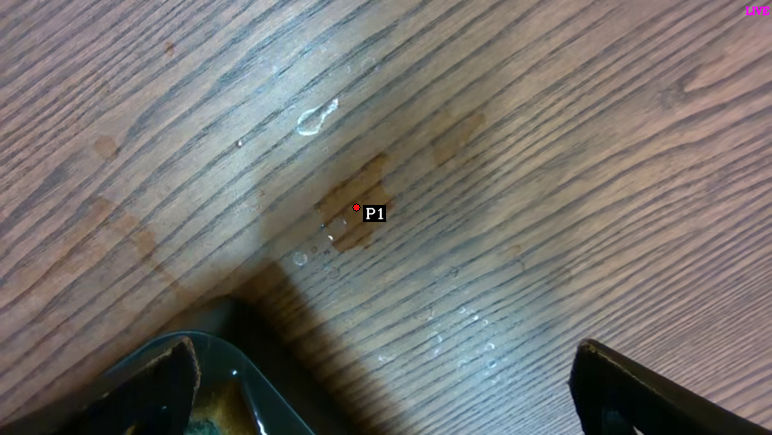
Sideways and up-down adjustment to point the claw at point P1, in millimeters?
left: 12 millimeters / up: 2 millimeters
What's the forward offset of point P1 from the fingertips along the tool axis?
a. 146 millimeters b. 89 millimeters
b. 89 millimeters
